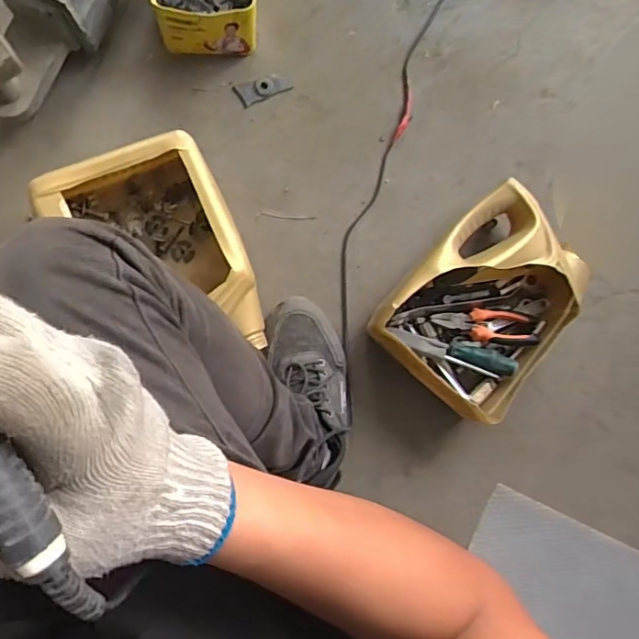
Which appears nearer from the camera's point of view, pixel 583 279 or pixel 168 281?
pixel 168 281

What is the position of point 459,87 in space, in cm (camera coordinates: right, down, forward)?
(21.1, -35.0, 78.2)

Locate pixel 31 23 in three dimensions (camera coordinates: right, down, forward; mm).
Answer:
(-348, -358, 626)

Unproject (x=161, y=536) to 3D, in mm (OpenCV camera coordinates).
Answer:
(-65, 89, 213)

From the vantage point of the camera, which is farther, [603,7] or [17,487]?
[603,7]

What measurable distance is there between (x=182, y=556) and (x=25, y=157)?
0.654 metres

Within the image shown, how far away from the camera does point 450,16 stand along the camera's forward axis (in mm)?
784

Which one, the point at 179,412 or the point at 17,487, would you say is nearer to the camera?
the point at 17,487

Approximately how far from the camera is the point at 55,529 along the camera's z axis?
6.63 inches

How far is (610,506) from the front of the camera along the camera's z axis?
2.742 ft

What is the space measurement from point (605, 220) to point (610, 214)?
1.7 centimetres

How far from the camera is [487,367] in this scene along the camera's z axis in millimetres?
755

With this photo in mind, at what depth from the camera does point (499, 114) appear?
789 millimetres

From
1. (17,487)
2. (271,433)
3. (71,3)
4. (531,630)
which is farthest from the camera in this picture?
(71,3)

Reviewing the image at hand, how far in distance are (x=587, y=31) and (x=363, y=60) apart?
0.375 m

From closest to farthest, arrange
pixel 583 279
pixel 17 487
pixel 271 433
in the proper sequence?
pixel 17 487 → pixel 271 433 → pixel 583 279

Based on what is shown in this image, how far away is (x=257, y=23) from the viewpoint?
2.428 ft

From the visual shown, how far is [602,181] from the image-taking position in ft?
3.707

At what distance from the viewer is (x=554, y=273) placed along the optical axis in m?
0.725

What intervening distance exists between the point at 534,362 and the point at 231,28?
607mm

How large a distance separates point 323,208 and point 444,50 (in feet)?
1.007

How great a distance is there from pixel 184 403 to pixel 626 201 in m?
1.001

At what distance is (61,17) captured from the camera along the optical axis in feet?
2.023
